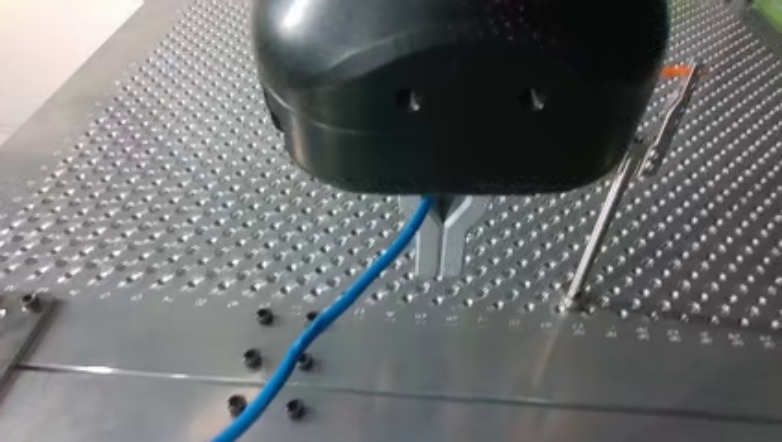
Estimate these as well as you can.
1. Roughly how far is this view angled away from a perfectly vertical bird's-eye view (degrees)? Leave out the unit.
48
